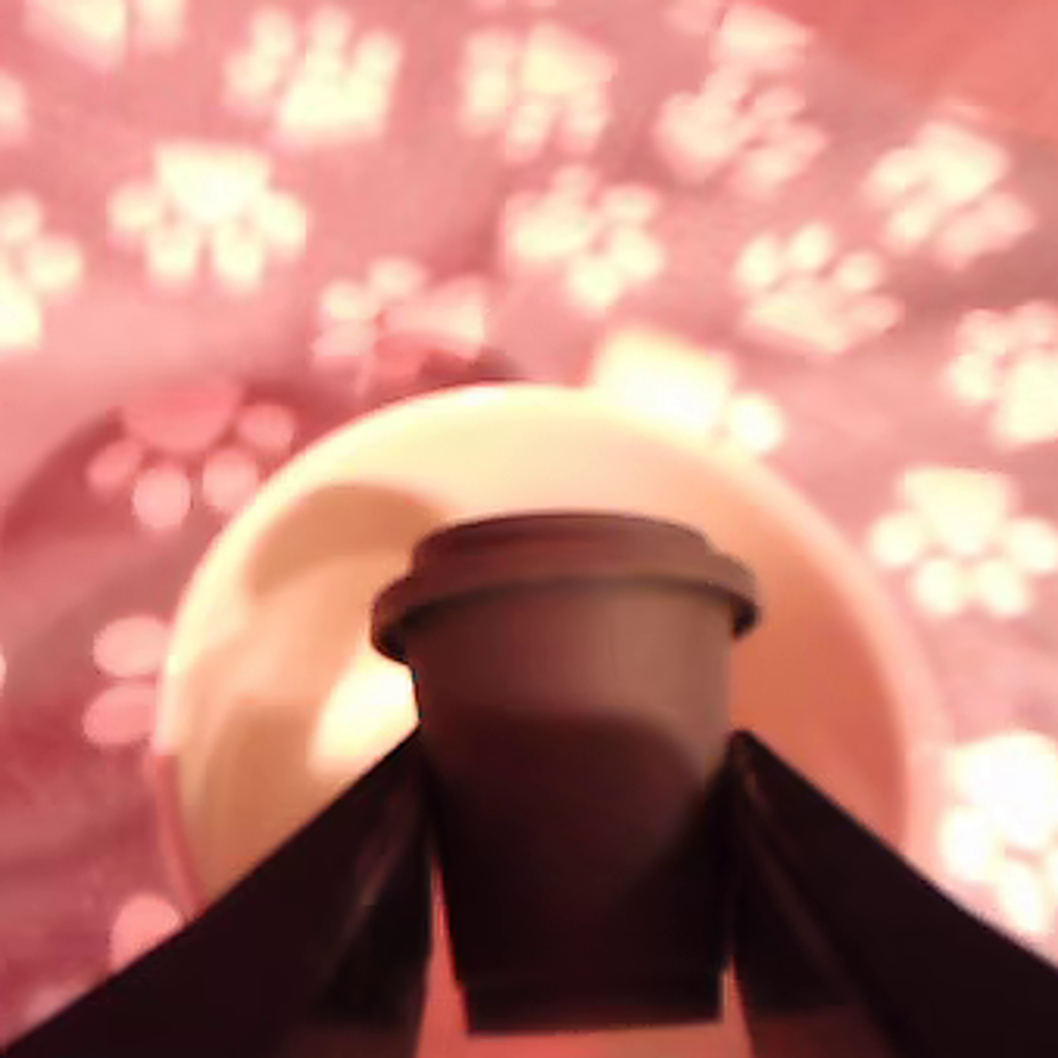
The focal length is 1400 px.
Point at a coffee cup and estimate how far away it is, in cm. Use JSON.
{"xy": [257, 644], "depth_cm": 15.5}
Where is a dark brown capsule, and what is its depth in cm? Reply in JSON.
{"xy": [569, 769], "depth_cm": 11.1}
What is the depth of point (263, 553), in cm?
15.2
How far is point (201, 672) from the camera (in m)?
0.143
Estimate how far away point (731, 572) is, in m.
0.119
